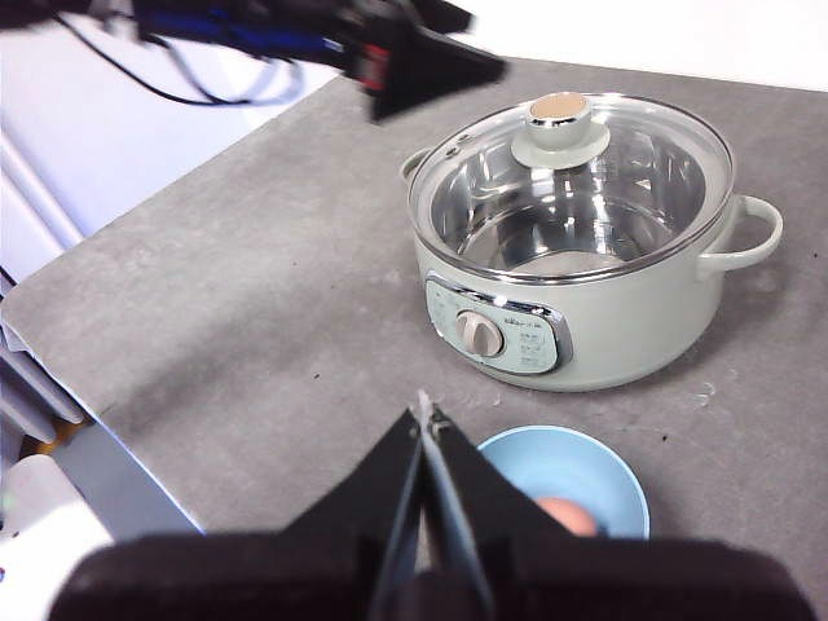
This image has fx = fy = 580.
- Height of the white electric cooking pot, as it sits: 189 mm.
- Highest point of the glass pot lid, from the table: 190 mm.
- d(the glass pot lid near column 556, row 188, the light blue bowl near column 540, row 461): 251 mm.
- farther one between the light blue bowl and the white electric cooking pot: The white electric cooking pot.
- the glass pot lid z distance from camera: 527 mm.
